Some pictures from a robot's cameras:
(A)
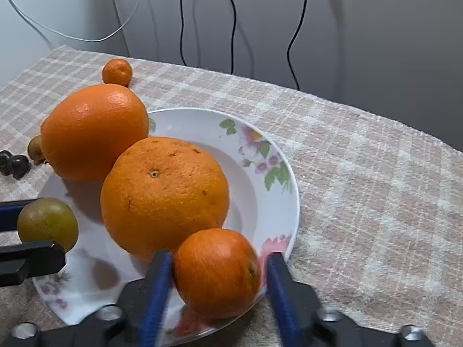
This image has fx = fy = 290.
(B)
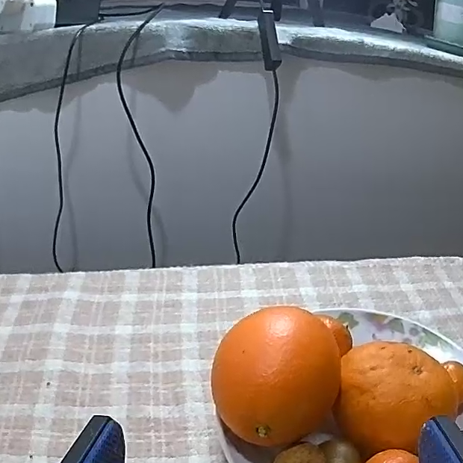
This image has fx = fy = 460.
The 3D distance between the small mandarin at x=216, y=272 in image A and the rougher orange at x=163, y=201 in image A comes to 45 mm.
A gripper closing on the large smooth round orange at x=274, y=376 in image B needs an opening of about 65 mm.
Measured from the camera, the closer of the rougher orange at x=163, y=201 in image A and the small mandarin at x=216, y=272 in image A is the small mandarin.
